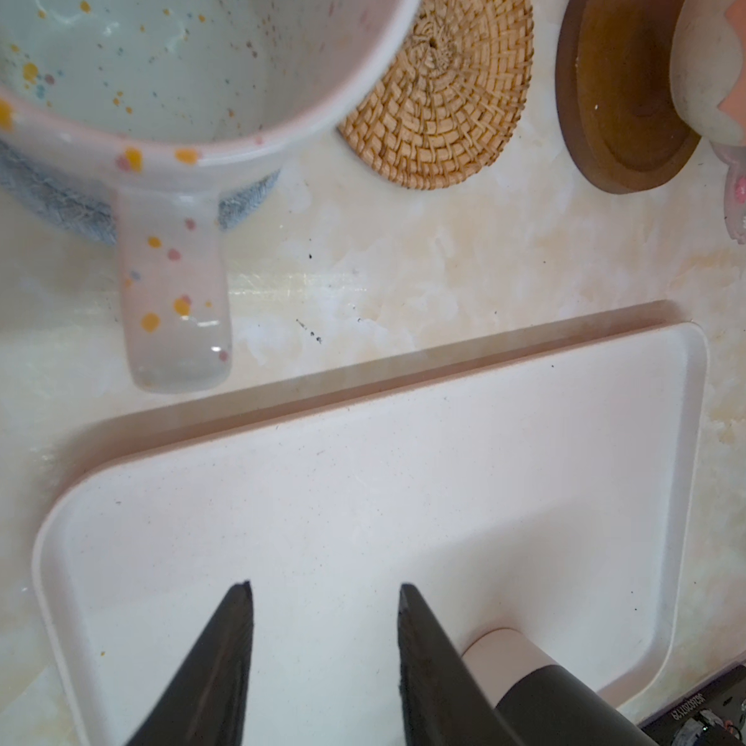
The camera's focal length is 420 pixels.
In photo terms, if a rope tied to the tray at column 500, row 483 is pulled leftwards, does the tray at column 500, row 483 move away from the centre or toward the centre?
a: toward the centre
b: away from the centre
a

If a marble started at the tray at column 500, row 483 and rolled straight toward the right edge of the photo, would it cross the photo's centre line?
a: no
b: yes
a

